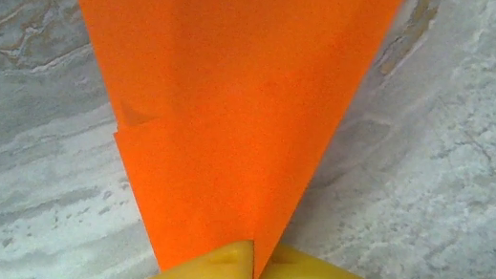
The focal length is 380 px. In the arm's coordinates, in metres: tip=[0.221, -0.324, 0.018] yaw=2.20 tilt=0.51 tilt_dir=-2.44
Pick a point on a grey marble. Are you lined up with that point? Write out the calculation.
Grey marble: at (425, 201)
Where the gripper would land: (252, 259)
Gap right in the image ≈ 0.043 m
Gap up in the image ≈ 0.015 m
Image right, in the arm's axes = (cos(yaw), sin(yaw)) = (cos(2.20), sin(2.20)) = (-0.589, 0.808)
Image up, in the arm's axes = (-sin(yaw), cos(yaw)) = (-0.808, -0.589)
Move = gap right * image right + gap up * image up = 0.043 * (-0.589, 0.808) + 0.015 * (-0.808, -0.589) = (-0.037, 0.026) m
New position = tip + move = (0.221, -0.324) + (-0.037, 0.026) = (0.184, -0.298) m
Distance to move = sqrt((-0.037)^2 + 0.026^2) = 0.045 m
Lined up (within 0.02 m)? 0.045 >= 0.02, so no
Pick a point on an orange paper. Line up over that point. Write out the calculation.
Orange paper: at (238, 8)
Where the gripper would land: (252, 259)
Gap right in the image ≈ -0.004 m
Gap up in the image ≈ 0.063 m
Image right, in the arm's axes = (cos(yaw), sin(yaw)) = (cos(2.20), sin(2.20)) = (-0.589, 0.808)
Image up, in the arm's axes = (-sin(yaw), cos(yaw)) = (-0.808, -0.589)
Move = gap right * image right + gap up * image up = -0.004 * (-0.589, 0.808) + 0.063 * (-0.808, -0.589) = (-0.049, -0.040) m
New position = tip + move = (0.221, -0.324) + (-0.049, -0.040) = (0.172, -0.364) m
Distance to move = sqrt((-0.049)^2 + (-0.040)^2) = 0.063 m
Already lined up (within 0.02 m)? 0.063 >= 0.02, so no
